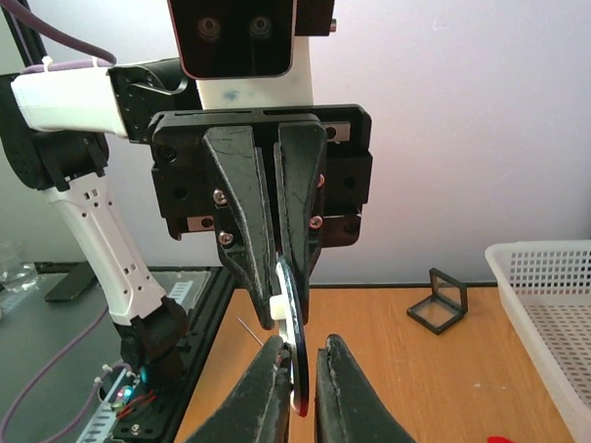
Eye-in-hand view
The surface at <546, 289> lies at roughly 0.66 m from the camera.
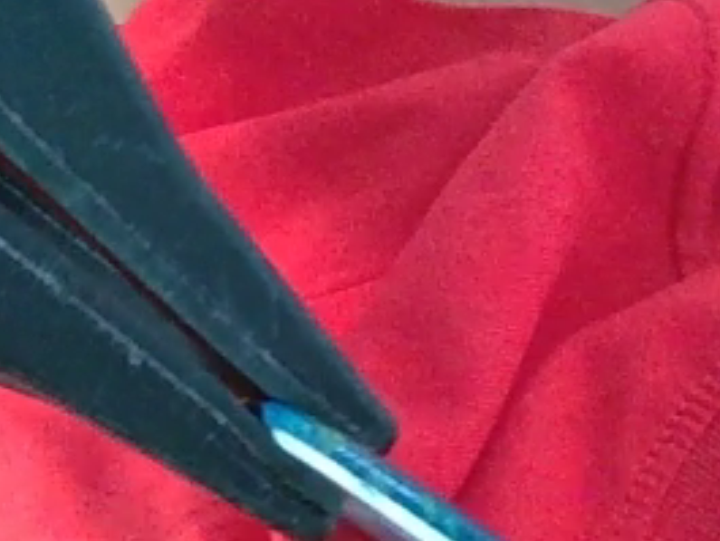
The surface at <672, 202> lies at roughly 0.19 m from the camera.
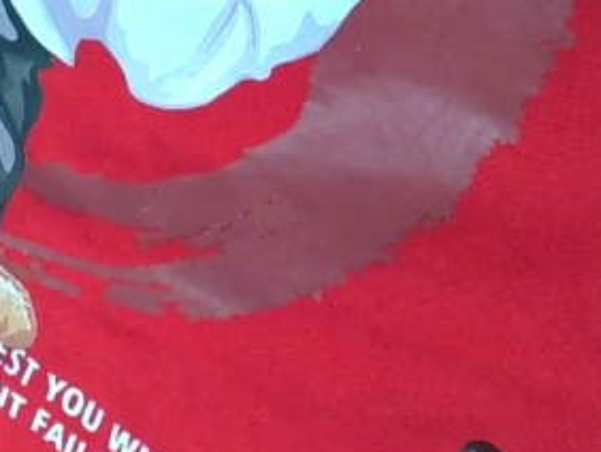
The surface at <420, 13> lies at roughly 0.18 m from the camera.
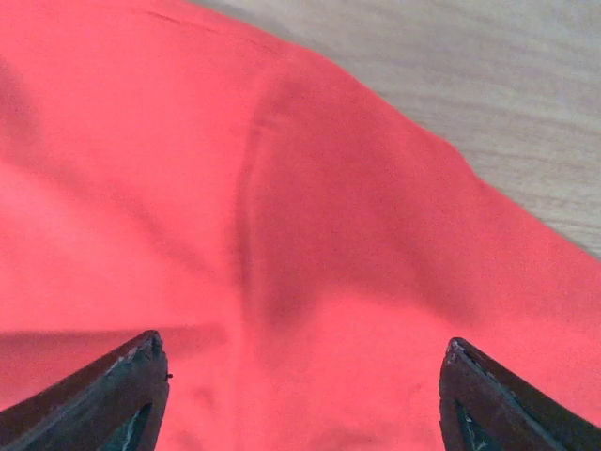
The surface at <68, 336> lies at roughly 0.12 m from the camera.
